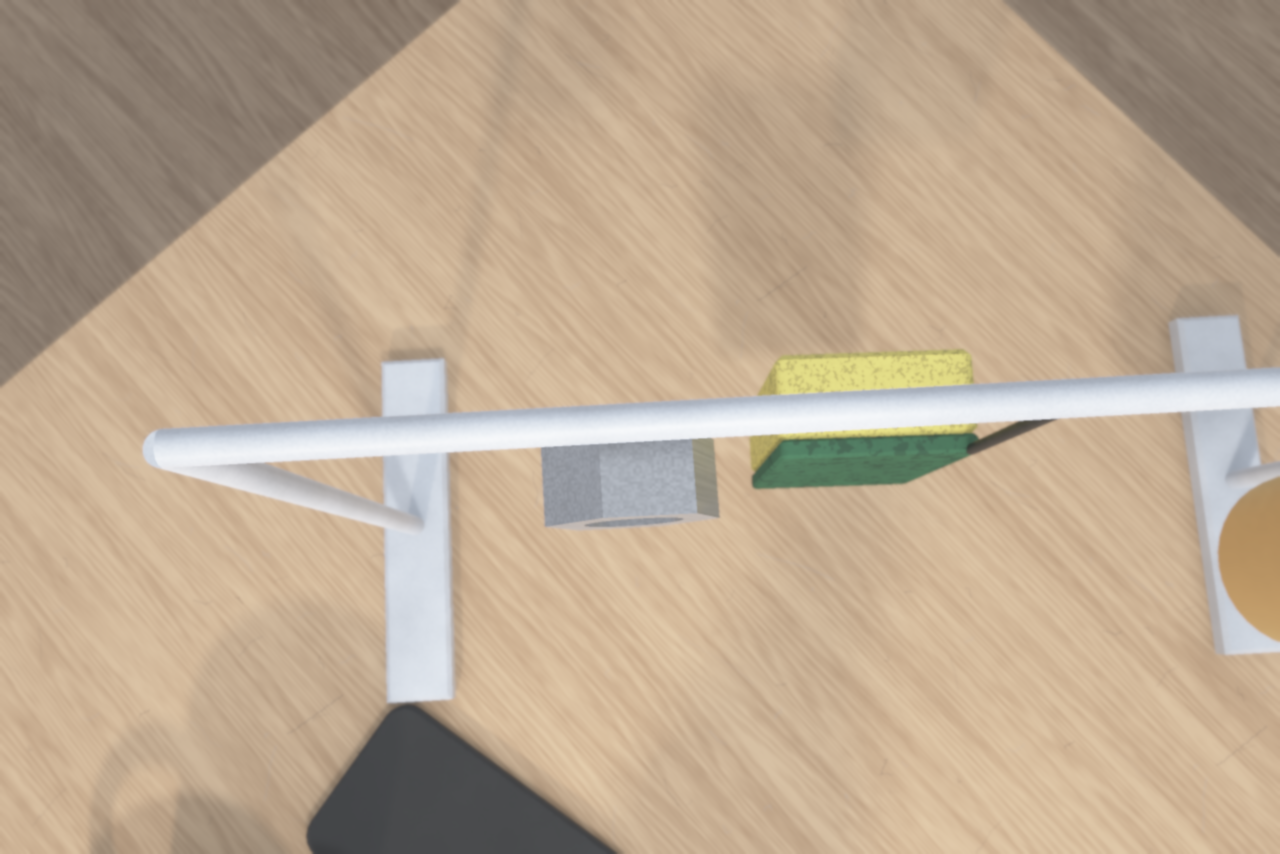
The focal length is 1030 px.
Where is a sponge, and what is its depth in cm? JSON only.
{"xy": [861, 446], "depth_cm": 31.1}
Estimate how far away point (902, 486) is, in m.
0.497
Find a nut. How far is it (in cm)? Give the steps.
Position in the image: (629, 484)
Opposite edges: (543, 489), (716, 480)
Size in pixels = √((716 − 543)² + (489 − 480)²) = 173 px
Actual size ≈ 4.2 cm
Depth = focal length × actual size / size in pixels = 1030 × 4.2 / 173 = 25.0 cm
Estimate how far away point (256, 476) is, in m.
0.272
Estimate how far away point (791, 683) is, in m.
0.482
